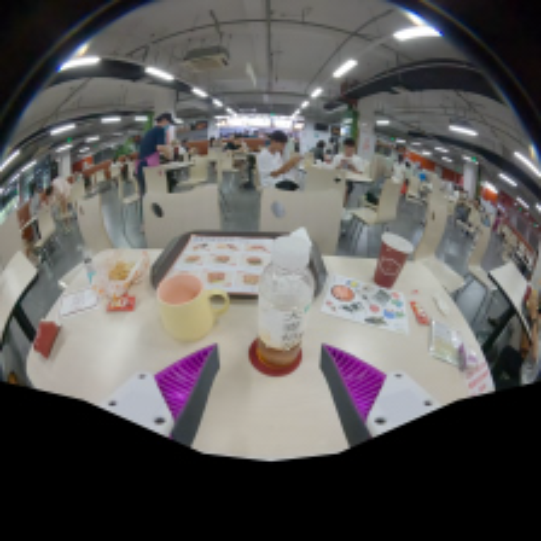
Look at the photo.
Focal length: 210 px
- Does the bottle at x=286, y=286 have a width larger than 100 millimetres?
a: Yes b: No
- b
- How far is the bottle at x=286, y=286 from where the picture was taken?
a: 226 millimetres b: 1329 millimetres c: 407 millimetres d: 736 millimetres
- a
- Need the closer of the yellow cup at x=187, y=312 and the red cup at x=394, y=249 to the camera.
a: the red cup b: the yellow cup
- b
